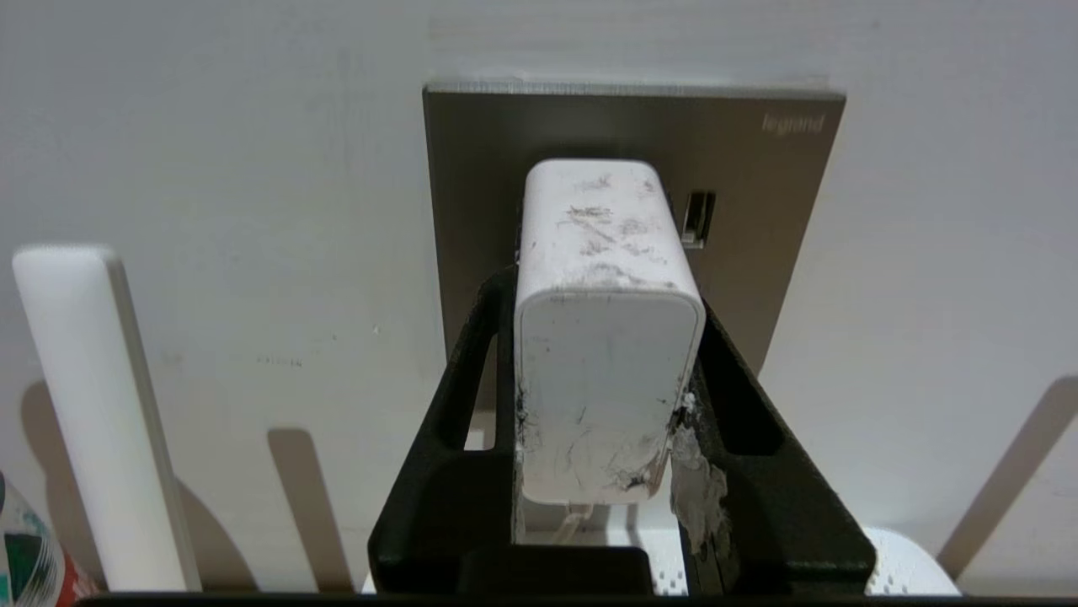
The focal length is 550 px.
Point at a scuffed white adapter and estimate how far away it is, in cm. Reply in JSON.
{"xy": [607, 336], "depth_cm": 9.1}
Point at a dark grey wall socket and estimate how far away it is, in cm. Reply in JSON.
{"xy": [757, 210], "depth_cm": 12.8}
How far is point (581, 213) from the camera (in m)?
0.101
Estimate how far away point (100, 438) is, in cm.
8.9
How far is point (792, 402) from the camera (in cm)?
17.1
